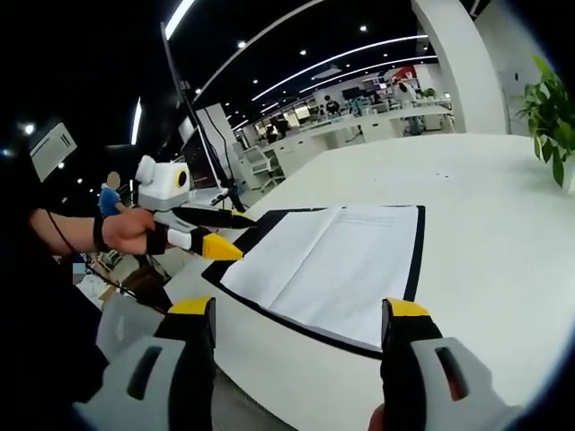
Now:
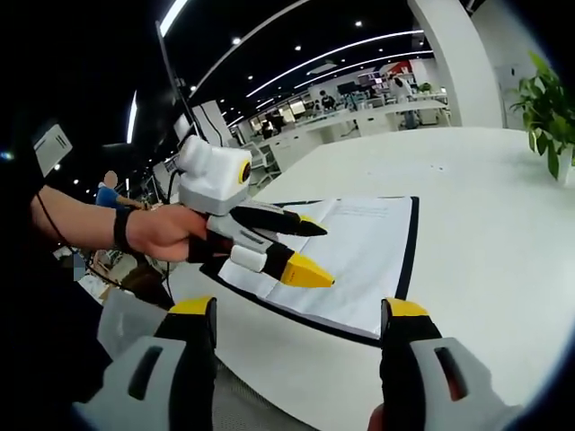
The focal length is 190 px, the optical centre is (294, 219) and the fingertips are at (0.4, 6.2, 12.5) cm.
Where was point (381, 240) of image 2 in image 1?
[387, 249]
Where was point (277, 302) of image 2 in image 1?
[279, 312]
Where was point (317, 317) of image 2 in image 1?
[321, 329]
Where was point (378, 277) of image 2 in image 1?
[384, 288]
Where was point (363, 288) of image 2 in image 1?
[368, 299]
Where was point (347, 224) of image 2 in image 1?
[352, 234]
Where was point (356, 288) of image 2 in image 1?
[361, 300]
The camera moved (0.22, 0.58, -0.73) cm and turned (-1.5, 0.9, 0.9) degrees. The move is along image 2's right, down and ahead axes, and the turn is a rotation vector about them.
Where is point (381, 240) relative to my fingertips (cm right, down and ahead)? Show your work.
Match in image 1: (387, 249)
Lens distortion: small
Corrected for the turn = (387, 249) rotated by (1.5, -0.9, -0.9) degrees = (383, 242)
Disparity in x = 383 - 381 = 2 px, too small to triangulate
Depth by eye ≈ 29.3 cm
Right of the camera ≈ 14.4 cm
Down from the camera ≈ 3.4 cm
Offset = (right, down, depth) - fingertips = (14.4, 3.4, 29.3) - (0.4, 6.2, 12.5) = (14.0, -2.8, 16.8) cm
Would closing now pinch that exact spot? no
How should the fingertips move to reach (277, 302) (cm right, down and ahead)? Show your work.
Match in image 1: (279, 312)
Lens distortion: small
Corrected for the turn = (279, 312) rotated by (1.5, -0.9, -0.9) degrees = (278, 306)
Disparity in y = 306 - 302 = 4 px, too small to triangulate
Depth by eye ≈ 27.1 cm
Right of the camera ≈ -2.7 cm
Down from the camera ≈ 12.6 cm
Offset = (right, down, depth) - fingertips = (-2.7, 12.6, 27.1) - (0.4, 6.2, 12.5) = (-3.1, 6.4, 14.6) cm
Would closing now pinch that exact spot? no
